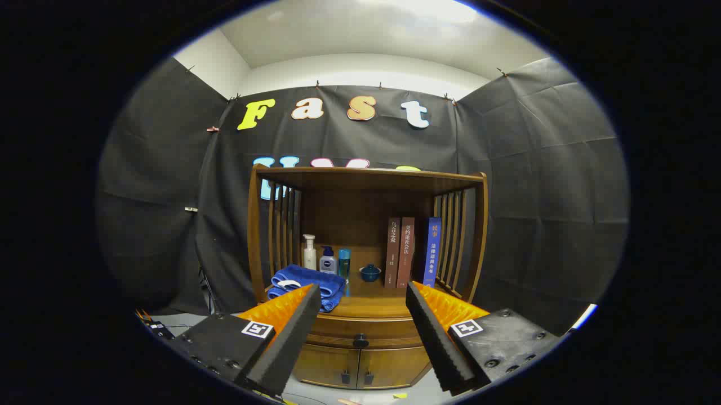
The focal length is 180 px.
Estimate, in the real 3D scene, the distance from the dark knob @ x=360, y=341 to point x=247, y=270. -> 1092 millimeters
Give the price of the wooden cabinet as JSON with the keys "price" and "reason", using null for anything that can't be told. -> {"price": null, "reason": "The photo does not show what the cabinet cost."}
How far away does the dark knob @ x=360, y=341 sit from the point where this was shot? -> 335 millimeters
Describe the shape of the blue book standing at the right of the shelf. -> It is a tall, narrow rectangular block.
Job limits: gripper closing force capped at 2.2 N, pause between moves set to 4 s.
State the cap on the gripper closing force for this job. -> The gripper closing force is capped at 2.2 N.
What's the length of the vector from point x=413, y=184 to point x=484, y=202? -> 201 millimeters
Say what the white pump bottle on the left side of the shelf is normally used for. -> A pump bottle like that is normally used for dispensing a liquid such as soap or lotion.
